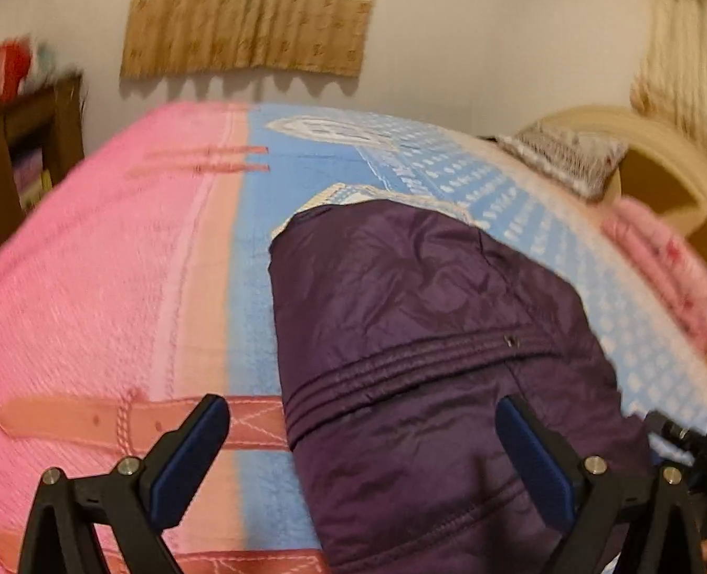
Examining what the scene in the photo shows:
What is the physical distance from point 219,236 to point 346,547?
13.29 inches

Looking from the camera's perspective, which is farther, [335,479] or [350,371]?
[350,371]

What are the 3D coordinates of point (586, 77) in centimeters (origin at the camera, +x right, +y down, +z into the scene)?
(116.2, -109.0, 102.8)

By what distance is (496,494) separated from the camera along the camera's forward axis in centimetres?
10.7

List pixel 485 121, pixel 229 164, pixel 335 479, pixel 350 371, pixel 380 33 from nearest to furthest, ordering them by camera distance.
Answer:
pixel 335 479 < pixel 350 371 < pixel 229 164 < pixel 380 33 < pixel 485 121

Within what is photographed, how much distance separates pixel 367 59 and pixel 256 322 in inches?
75.75

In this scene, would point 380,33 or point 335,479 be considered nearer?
point 335,479

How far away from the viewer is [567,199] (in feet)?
2.92

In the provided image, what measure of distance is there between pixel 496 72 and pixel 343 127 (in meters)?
1.61

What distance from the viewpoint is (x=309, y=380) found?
6.51 inches

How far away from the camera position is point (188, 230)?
34.9 cm

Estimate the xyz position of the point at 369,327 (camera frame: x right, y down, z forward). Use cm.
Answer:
(0.9, 2.2, 17.8)

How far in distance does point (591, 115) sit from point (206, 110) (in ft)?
5.38

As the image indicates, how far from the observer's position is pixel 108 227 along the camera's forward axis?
1.054ft

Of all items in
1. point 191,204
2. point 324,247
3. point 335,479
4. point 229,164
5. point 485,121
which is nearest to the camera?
point 335,479

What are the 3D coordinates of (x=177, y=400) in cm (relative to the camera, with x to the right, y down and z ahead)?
(-12.5, 7.8, 19.0)

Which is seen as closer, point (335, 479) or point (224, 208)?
point (335, 479)

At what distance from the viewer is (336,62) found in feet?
4.96

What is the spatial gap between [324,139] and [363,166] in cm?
17.6

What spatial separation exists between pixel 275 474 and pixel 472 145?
1236 mm

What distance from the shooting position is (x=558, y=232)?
24.17 inches

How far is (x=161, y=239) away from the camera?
12.84 inches

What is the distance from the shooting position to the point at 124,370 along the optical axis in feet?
0.64
